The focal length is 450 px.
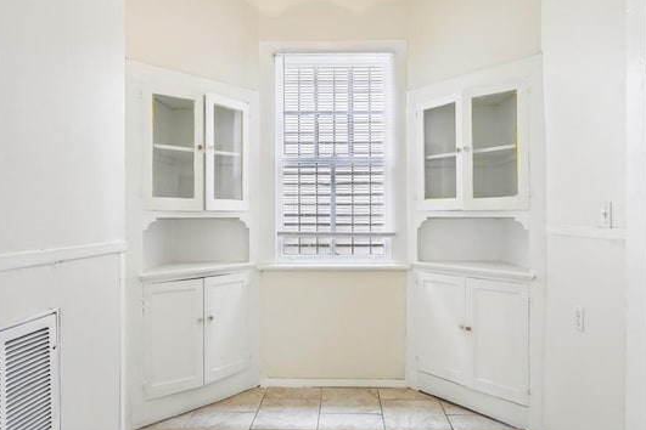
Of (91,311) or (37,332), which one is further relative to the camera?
(91,311)

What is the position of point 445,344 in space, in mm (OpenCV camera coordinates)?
(832, 875, 3037)

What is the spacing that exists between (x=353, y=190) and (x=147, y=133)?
1501mm

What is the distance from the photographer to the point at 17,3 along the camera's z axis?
1.29 meters

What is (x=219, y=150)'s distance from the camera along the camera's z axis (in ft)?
10.4

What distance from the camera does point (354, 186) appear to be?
11.4ft

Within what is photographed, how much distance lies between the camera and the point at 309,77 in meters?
3.52

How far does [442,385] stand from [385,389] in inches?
16.7

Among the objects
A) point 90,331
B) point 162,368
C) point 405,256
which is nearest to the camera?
point 90,331

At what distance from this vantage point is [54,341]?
1.45 metres

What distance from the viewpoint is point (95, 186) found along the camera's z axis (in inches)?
67.7

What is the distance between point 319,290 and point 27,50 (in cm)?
244

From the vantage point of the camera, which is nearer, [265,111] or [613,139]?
[613,139]

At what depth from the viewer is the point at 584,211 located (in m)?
2.12

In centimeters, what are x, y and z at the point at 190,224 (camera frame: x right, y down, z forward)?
(-99, 7, 343)

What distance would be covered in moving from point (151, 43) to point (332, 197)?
1.61 m

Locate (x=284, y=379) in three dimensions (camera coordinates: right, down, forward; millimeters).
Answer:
(-285, 1217, 3355)

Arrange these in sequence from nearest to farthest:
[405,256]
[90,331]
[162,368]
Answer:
1. [90,331]
2. [162,368]
3. [405,256]

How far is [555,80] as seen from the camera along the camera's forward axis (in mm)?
2432

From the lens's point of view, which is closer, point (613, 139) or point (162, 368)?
point (613, 139)

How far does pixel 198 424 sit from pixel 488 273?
78.6 inches

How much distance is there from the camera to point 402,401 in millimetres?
3048

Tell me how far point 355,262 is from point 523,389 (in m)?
1.40
